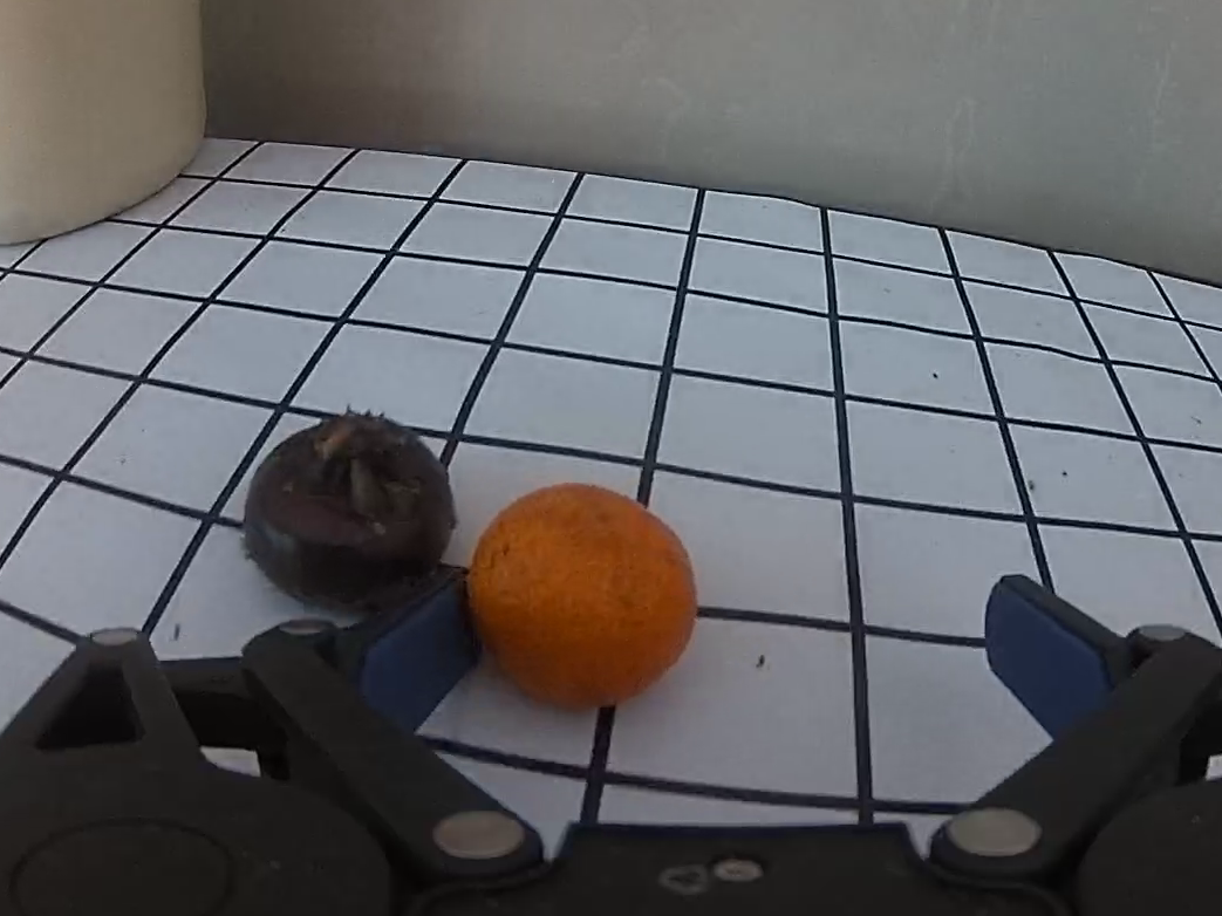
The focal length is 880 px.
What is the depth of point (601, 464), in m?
0.201
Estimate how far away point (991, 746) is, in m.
0.152
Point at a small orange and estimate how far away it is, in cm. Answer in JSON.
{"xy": [581, 585], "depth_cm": 13.1}
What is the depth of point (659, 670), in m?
0.142
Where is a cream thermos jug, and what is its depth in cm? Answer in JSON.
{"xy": [106, 82], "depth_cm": 23.3}
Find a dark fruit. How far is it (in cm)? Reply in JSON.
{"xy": [347, 505], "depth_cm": 15.0}
